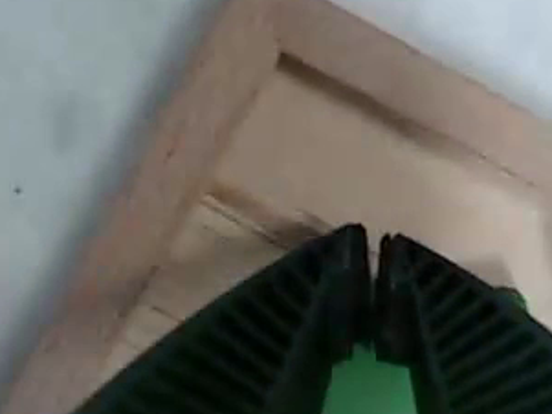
I'd like to know the distance between the spot at pixel [316, 59] and the wooden tray near [180, 147]. I need it in metres. Tell me briefly.
Answer:
Approximately 0.024 metres.
Please report the distance between the lens and the wooden tray near [180, 147]. I need it in metres. Tell me briefly.
Answer:
Depth: 0.124 metres.
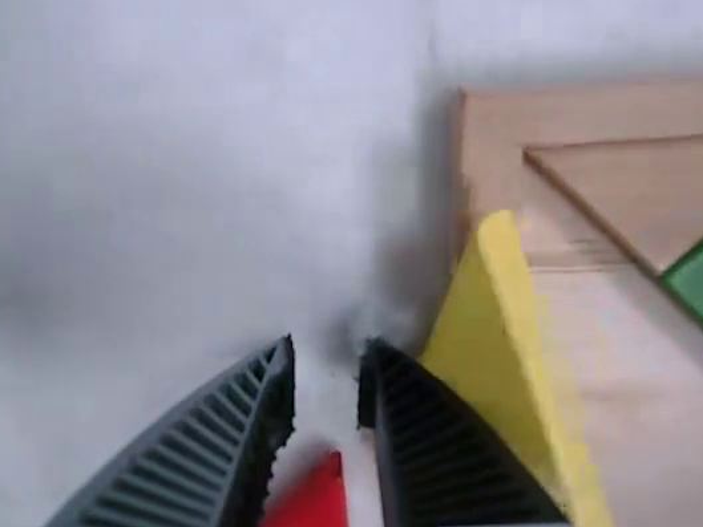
I'd like to know the distance between the spot at pixel [84, 5] and the spot at pixel [481, 511]. I need it in metres. Tell me briefly.
Answer:
Approximately 0.095 metres.
Please report the distance between the lens and the spot at pixel [411, 27]. I need it in metres. Tell me briefly.
Answer:
Depth: 0.095 metres.
